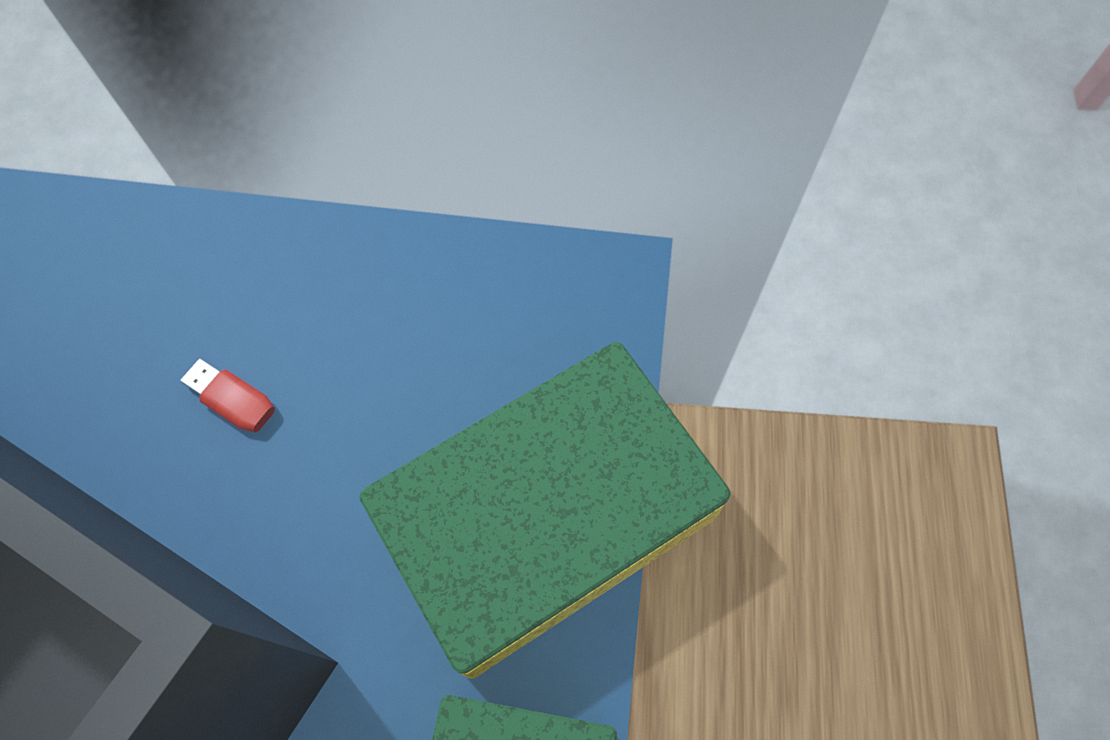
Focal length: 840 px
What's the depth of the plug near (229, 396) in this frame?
Approx. 344 mm
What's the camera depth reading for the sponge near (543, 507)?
Approx. 298 mm
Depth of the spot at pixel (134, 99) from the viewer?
Approx. 707 mm
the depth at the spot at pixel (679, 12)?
Approx. 576 mm
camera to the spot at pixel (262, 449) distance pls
Approx. 343 mm
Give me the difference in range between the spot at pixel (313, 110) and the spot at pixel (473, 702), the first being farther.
Approx. 431 mm
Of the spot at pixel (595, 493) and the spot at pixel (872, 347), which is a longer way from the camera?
The spot at pixel (872, 347)
